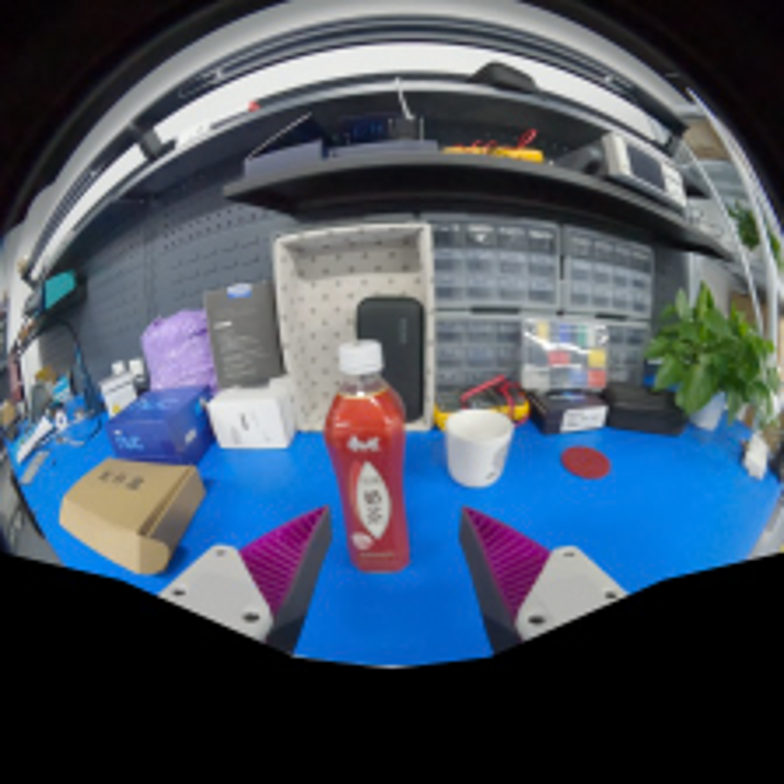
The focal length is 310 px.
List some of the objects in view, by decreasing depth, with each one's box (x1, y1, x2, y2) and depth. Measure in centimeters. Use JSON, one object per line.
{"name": "purple plastic bag", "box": [140, 312, 217, 392], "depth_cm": 52.1}
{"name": "white box", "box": [273, 224, 434, 430], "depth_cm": 52.0}
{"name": "clear plastic drawer cabinet", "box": [430, 220, 560, 308], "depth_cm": 51.6}
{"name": "dark gray box", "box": [203, 280, 284, 388], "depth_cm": 51.2}
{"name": "clear plastic drawer cabinet", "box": [564, 228, 654, 318], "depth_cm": 49.7}
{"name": "white box", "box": [206, 378, 294, 448], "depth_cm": 48.7}
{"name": "black power bank", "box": [357, 298, 424, 424], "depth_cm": 47.0}
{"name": "white paper cup", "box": [444, 410, 514, 486], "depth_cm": 42.4}
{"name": "red round coaster", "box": [560, 448, 609, 480], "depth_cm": 40.1}
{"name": "blue box", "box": [105, 385, 214, 466], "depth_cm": 38.4}
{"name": "red juice bottle", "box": [326, 340, 410, 574], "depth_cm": 20.5}

